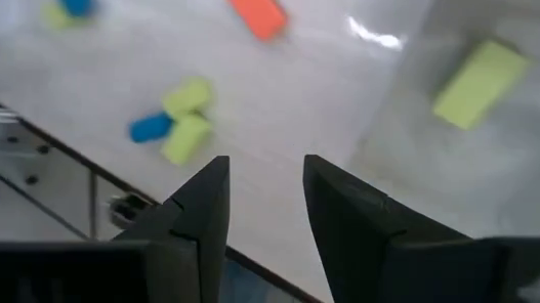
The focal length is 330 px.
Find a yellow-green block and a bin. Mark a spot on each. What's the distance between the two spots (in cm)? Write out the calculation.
Yellow-green block: pixel (481, 84), depth ≈ 23.1 cm
Bin: pixel (522, 69), depth ≈ 21.8 cm
Offset in the image plane ≈ 2.0 cm
Depth offset = 23.1 − 21.8 = 1.3 cm
Distance = √(offset in the image plane² + depth offset²) = √(2.0² + 1.3²) = 2.4 cm
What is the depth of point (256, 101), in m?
0.354
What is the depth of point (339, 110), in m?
0.314
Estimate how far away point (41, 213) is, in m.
2.629
